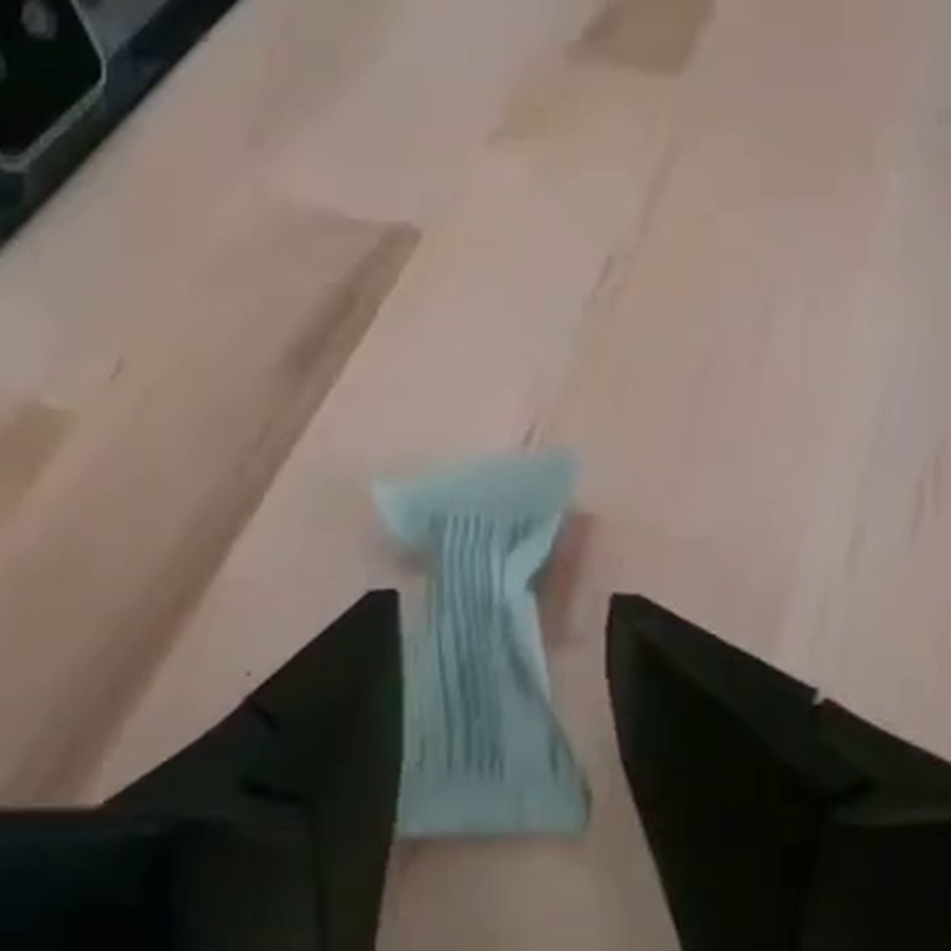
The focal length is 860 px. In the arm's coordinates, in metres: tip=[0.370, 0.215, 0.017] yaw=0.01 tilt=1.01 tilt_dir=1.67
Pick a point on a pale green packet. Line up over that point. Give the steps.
Pale green packet: pixel (492, 780)
Going straight down, the gripper lands at: (528, 707)
Error right in the image ≈ -0.006 m
Error up in the image ≈ -0.010 m
Image right, in the arm's axes = (cos(yaw), sin(yaw)) = (cos(0.01), sin(0.01)) = (1.000, 0.010)
Image up, in the arm's axes = (-sin(yaw), cos(yaw)) = (-0.010, 1.000)
Move = error right · image right + error up · image up = -0.006 · (1.000, 0.010) + (-0.010) · (-0.010, 1.000) = (-0.006, -0.010) m
Goal = tip + move = (0.370, 0.215) + (-0.006, -0.010) = (0.364, 0.205) m
Distance to move = √((-0.006)² + (-0.010)²) = 0.012 m
Lined up before the move (within 0.02 m)? 0.012 < 0.02, so yes
